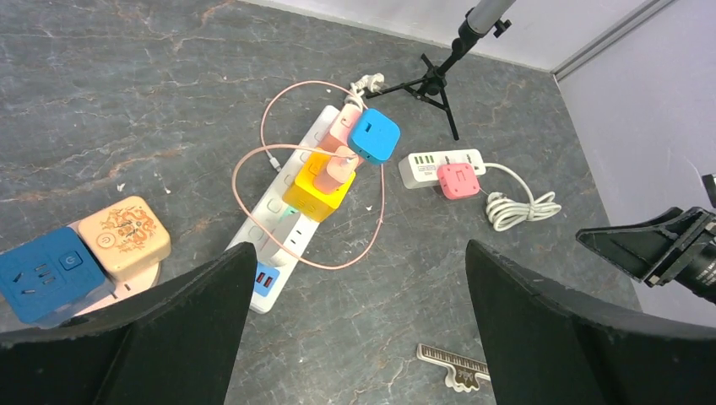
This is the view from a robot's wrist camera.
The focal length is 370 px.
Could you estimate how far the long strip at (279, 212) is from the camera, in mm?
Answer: 451
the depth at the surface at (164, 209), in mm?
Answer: 424
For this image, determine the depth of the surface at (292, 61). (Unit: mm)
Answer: 576
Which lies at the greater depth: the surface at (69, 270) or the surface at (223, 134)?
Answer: surface at (223, 134)
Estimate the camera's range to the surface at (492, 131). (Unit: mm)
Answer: 734
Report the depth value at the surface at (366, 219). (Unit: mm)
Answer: 536
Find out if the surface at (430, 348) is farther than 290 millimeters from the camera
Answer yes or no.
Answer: yes
